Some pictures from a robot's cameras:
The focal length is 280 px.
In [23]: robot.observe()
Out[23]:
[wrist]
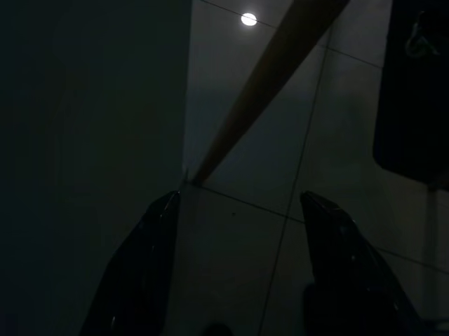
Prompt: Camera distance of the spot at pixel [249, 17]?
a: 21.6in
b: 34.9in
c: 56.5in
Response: b

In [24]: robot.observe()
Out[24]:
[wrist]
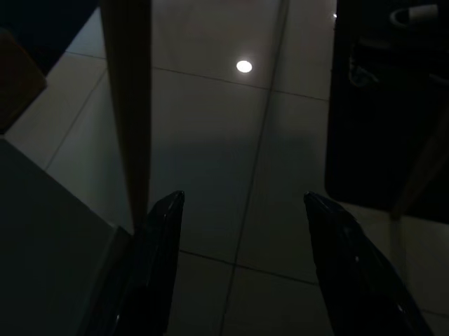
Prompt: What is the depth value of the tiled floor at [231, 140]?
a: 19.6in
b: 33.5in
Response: b

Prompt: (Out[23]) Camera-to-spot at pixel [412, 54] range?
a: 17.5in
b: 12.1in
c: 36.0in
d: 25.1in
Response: c

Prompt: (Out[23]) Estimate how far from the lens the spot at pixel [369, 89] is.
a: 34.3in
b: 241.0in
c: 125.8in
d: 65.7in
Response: a

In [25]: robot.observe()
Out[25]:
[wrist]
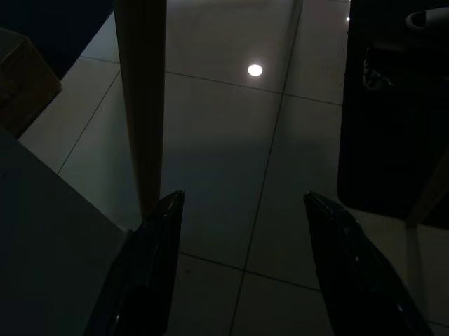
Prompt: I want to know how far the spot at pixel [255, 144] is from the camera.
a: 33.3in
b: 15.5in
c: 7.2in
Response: a

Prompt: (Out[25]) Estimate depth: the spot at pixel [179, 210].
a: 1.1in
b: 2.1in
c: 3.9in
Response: c

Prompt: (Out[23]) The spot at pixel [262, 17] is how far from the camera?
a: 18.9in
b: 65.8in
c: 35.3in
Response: c

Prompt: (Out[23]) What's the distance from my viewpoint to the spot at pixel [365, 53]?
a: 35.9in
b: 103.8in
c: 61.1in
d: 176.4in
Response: a

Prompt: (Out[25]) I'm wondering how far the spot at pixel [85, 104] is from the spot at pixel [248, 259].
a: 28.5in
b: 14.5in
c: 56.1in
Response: a

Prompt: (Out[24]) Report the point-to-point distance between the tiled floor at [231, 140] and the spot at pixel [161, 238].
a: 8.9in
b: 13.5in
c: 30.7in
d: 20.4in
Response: c

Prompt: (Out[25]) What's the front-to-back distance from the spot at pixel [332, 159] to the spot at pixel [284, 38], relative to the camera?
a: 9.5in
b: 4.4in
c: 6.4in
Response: a

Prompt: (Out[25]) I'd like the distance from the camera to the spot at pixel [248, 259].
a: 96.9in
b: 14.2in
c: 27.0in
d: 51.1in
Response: c

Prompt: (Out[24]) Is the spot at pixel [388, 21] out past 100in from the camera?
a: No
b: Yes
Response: a

